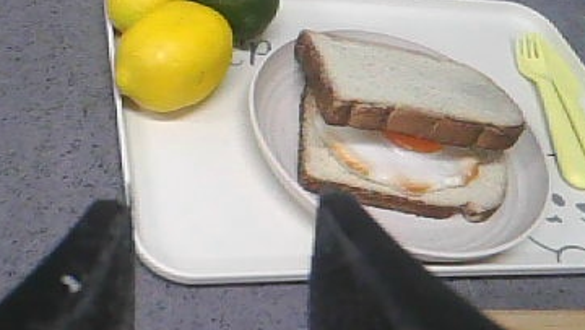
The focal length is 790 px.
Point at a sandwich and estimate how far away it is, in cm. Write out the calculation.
Position in the image: (408, 130)
Edges: (300, 108), (506, 149)
Span in the image = √((506 - 300)² + (149 - 108)²) = 210 px
Physical span ≈ 12.7 cm
Distance from the camera = focal length · physical span / span in the image = 790 · 12.7 / 210 = 47.8 cm
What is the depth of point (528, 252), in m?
0.485
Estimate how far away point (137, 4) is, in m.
0.522
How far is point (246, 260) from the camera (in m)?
0.437
